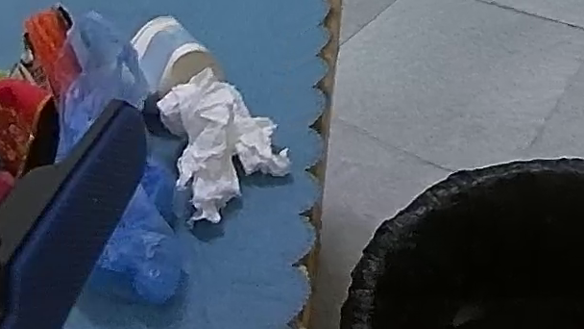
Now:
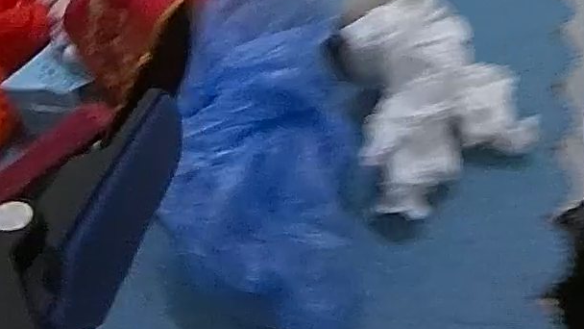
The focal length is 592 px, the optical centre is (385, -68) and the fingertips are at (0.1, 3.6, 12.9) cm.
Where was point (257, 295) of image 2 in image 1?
[117, 274]
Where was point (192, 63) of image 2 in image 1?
[61, 137]
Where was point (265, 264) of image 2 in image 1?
[118, 252]
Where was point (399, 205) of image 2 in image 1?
[202, 214]
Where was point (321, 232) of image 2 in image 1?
[151, 233]
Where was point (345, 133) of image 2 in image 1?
[161, 170]
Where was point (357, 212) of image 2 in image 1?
[181, 221]
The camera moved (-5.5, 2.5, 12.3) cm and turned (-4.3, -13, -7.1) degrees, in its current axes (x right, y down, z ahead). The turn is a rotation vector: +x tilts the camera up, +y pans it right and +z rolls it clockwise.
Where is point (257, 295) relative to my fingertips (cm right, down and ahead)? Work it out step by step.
In image 1: (117, 274)
Lens distortion: too large to triangulate
Estimated depth ≈ 16.3 cm
Right of the camera ≈ -4.2 cm
Down from the camera ≈ 11.8 cm
Offset = (right, down, depth) - fingertips = (-4.2, 11.8, 16.3) - (0.1, 3.6, 12.9) = (-4.3, 8.2, 3.4) cm
Between the fingers? no
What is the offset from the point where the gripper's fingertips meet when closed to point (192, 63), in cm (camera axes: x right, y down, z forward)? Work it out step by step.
In image 1: (61, 137)
Lens distortion: too large to triangulate
Estimated depth ≈ 21.2 cm
Right of the camera ≈ -7.3 cm
Down from the camera ≈ 5.0 cm
Offset = (right, down, depth) - fingertips = (-7.3, 5.0, 21.2) - (0.1, 3.6, 12.9) = (-7.4, 1.4, 8.3) cm
Between the fingers? no
